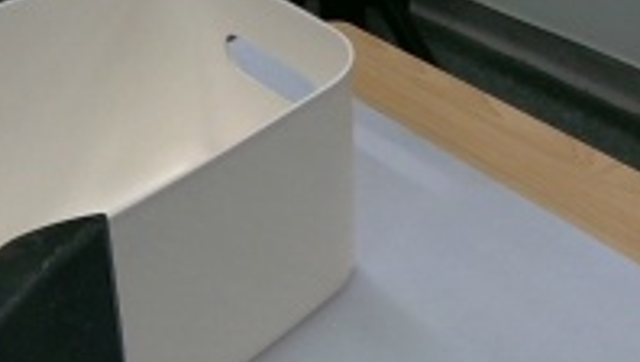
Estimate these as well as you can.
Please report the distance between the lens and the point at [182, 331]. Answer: Roughly 12.1 inches.
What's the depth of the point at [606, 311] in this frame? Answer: Roughly 14.6 inches.
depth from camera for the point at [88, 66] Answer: Roughly 16.4 inches.
